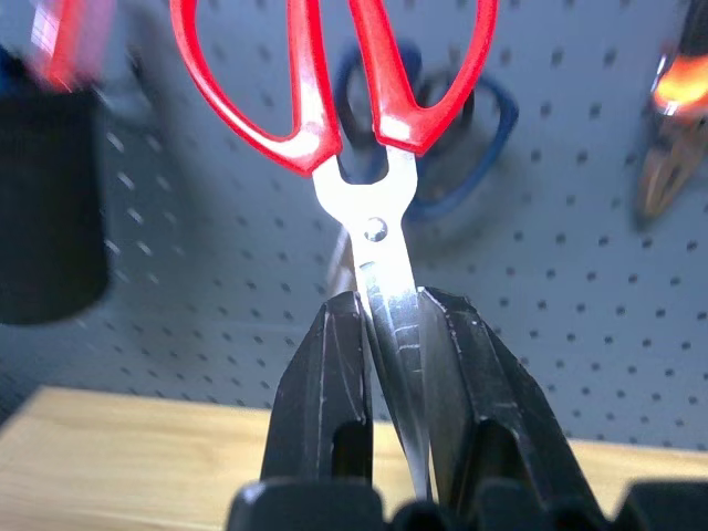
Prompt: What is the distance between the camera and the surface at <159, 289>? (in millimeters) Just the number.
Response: 324

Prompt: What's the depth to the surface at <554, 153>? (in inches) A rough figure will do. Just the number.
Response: 9

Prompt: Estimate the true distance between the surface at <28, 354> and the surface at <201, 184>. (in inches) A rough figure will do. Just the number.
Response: 11

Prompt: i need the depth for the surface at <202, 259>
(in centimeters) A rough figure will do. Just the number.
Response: 30

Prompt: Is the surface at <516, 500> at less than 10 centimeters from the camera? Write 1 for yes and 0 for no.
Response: 1

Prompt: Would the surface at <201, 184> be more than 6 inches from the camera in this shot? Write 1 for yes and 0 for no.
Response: 1

